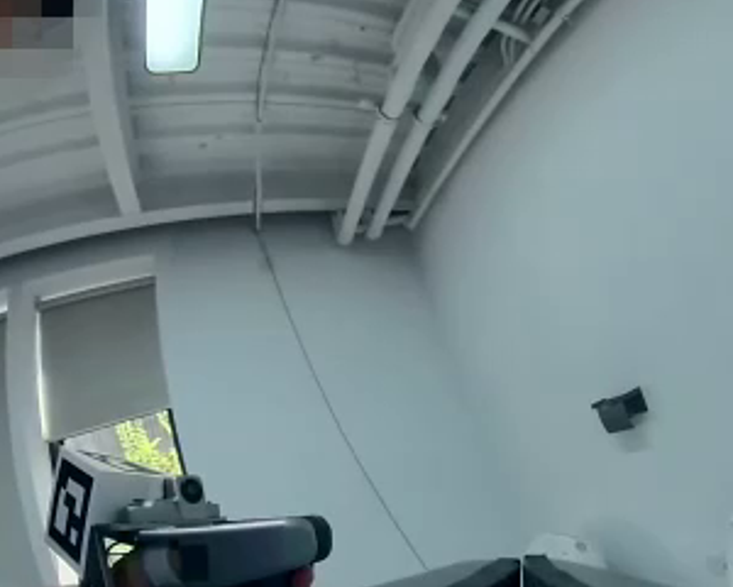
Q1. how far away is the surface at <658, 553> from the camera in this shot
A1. About 0.87 m.

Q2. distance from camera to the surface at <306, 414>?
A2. About 1.87 m.

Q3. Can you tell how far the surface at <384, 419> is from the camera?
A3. About 1.91 m.

